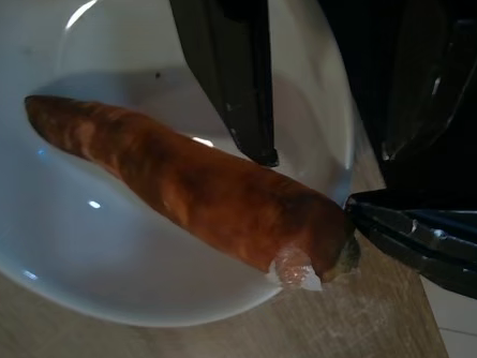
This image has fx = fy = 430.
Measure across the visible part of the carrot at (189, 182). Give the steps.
Physical span: about 2.6 cm
Edge pixels: (171, 220), (207, 147)
Apparent span = sqrt((207 - 171)^2 + (220 - 147)^2) = 81 px
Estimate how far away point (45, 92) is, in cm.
15.5
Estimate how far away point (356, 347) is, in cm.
24.7
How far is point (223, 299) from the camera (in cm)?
16.8
